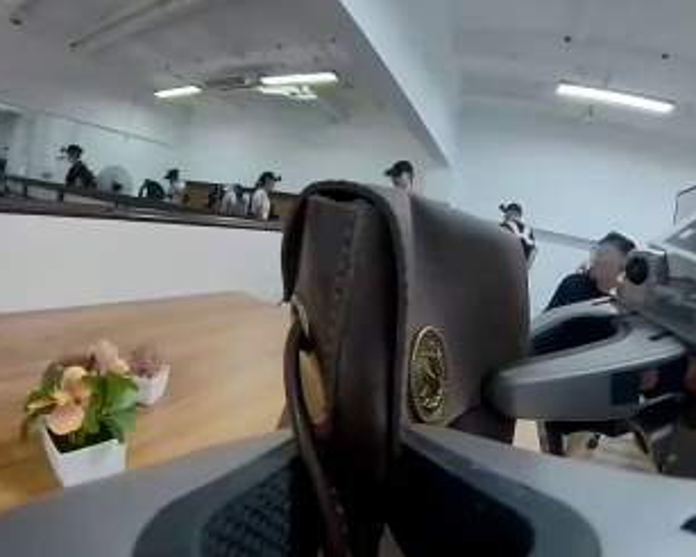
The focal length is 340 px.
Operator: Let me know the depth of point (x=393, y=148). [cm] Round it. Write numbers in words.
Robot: four hundred seventy-one centimetres
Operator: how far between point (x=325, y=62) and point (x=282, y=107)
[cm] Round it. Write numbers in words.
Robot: one hundred forty-three centimetres
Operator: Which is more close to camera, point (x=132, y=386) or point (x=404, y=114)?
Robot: point (x=132, y=386)
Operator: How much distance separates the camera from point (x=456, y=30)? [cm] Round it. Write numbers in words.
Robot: three hundred twenty centimetres
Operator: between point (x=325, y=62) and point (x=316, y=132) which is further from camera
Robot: point (x=316, y=132)
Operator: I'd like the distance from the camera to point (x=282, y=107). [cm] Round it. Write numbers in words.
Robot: five hundred nineteen centimetres
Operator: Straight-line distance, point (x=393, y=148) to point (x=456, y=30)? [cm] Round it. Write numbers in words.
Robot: one hundred eighty-five centimetres
